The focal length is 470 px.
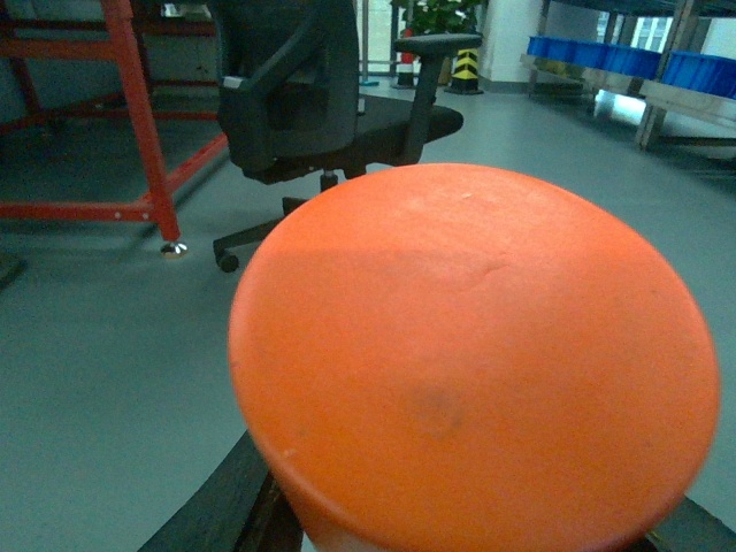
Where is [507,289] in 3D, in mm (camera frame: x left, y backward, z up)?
(-19, -68, 0)

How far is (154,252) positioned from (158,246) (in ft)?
0.15

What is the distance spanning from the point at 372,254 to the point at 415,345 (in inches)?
0.64

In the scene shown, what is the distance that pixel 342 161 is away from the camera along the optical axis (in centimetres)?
100.6

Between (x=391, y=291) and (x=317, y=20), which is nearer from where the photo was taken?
(x=391, y=291)

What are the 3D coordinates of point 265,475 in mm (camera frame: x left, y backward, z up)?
(17, -69, -28)

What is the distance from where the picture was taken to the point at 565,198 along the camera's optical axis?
2.89 inches

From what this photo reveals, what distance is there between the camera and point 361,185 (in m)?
0.07

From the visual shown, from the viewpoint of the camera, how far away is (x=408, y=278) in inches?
2.73

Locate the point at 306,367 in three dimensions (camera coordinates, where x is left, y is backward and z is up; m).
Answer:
(0.009, -0.062, -0.011)

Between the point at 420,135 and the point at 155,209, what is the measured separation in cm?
77.9

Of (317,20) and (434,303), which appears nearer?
(434,303)

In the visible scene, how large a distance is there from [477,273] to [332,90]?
0.94 m

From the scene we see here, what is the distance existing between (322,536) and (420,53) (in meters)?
1.03

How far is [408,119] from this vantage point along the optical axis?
1055 mm

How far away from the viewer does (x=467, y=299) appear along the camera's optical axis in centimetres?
6.7

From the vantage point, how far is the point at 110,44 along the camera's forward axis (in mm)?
1081

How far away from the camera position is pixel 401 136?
1.05 meters

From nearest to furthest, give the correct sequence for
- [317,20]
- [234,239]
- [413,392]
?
[413,392]
[317,20]
[234,239]

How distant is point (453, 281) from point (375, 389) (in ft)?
0.07

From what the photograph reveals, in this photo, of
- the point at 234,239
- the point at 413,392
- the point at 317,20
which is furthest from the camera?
the point at 234,239

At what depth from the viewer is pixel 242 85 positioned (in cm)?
92.7

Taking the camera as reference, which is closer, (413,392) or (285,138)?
(413,392)
